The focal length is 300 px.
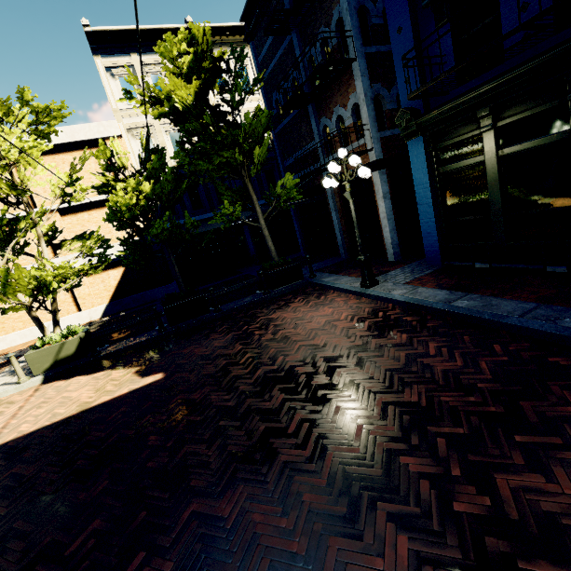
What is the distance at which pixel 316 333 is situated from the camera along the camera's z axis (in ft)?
21.4

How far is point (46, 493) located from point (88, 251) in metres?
6.74

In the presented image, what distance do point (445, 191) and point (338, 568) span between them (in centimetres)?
820

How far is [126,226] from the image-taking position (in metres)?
9.24

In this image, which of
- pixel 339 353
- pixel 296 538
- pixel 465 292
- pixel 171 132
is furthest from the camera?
pixel 171 132

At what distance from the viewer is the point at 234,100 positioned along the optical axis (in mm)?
9042

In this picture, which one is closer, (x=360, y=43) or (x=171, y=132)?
(x=360, y=43)

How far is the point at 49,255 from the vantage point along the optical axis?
14.3 metres

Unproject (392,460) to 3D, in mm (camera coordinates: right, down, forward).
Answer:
(1080, 1767, 3031)

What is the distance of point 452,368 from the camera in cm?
419

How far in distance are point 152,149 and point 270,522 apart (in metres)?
10.4

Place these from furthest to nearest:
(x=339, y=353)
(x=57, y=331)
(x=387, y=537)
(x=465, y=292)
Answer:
(x=57, y=331), (x=465, y=292), (x=339, y=353), (x=387, y=537)

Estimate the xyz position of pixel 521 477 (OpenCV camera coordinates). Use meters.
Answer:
(2.00, 1.63, 2.56)

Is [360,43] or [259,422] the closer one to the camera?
[259,422]

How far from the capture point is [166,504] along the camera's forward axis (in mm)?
3215

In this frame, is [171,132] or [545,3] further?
[171,132]

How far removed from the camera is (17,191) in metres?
7.61

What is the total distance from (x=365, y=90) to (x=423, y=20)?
2.39 metres

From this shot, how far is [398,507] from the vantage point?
8.47ft

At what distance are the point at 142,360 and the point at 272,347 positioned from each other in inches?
145

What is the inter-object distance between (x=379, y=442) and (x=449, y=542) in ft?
3.51

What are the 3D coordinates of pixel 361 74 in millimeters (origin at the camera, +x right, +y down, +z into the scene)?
(2350, -6504, 9149)

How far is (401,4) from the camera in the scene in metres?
7.06
